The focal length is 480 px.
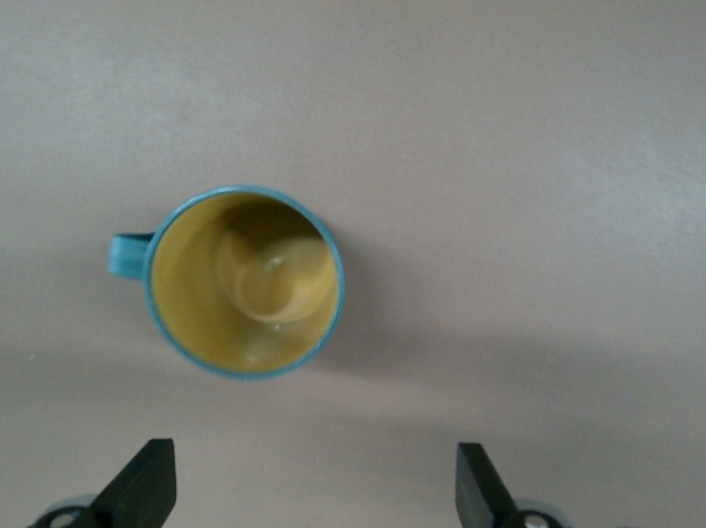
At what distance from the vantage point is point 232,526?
1.020ft

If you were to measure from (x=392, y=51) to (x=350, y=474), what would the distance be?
26.4cm

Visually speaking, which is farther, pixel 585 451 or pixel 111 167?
pixel 585 451

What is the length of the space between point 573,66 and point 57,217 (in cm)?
32.3

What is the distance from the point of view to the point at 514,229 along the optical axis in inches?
11.59

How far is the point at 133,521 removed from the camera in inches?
4.70

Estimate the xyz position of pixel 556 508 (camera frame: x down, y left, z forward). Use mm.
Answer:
(163, -135, 312)

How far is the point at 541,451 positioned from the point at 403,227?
0.172 metres

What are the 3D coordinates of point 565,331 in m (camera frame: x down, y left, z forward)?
(0.043, -0.134, 0.301)

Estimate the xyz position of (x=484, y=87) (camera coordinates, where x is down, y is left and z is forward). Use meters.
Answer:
(-0.104, -0.078, 0.286)

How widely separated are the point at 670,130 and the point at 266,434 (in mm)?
313

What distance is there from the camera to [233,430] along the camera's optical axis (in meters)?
0.305

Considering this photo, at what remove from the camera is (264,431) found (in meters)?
0.305

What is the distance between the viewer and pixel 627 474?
0.311 meters

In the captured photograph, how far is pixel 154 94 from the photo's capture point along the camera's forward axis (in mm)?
284

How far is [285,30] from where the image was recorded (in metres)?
0.282

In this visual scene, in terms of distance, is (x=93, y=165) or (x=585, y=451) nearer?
(x=93, y=165)

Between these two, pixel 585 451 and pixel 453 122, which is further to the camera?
pixel 585 451

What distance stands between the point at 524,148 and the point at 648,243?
0.324 ft

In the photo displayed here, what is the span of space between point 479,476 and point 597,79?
25.8cm

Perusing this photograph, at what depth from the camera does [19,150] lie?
0.940 ft
